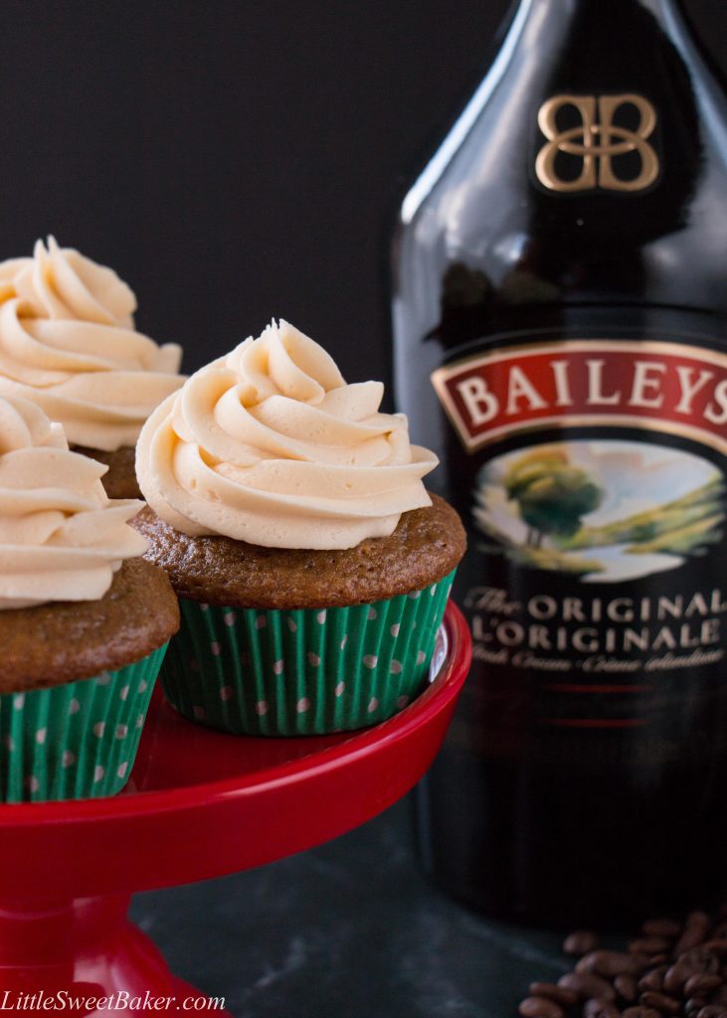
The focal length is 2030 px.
Prompt: How far is the brown cupcake crumb at (308, 568) from me, looking through this camera? Give it in centimeters. Don't use digits.
Response: forty-three centimetres

Prompt: Range to the cupcake at (292, 542)? Give it in centimeters. Don't use digits.
Response: forty-three centimetres

Prompt: Judging by depth only, is the green polka dot cupcake liner at (302, 663) nearer to the viewer than the gold bb logo emblem at (597, 143)? True or false?
Response: true

Prompt: Now determine: the cream colored frosting swirl at (281, 450) or pixel (447, 397), which is farther from the camera?
Response: pixel (447, 397)

Prompt: What's the range from the camera to pixel (605, 20)? Give it in centimeters. Don't use digits.
Response: fifty-one centimetres

Prompt: I'm trying to figure out if pixel (587, 635) or pixel (112, 251) is closer to the camera. Which?
Response: pixel (587, 635)

Prompt: How far off is the gold bb logo emblem at (597, 143) from the cupcake at (292, 542)? Give it in centimeters. Don't use digits.
Response: fifteen centimetres

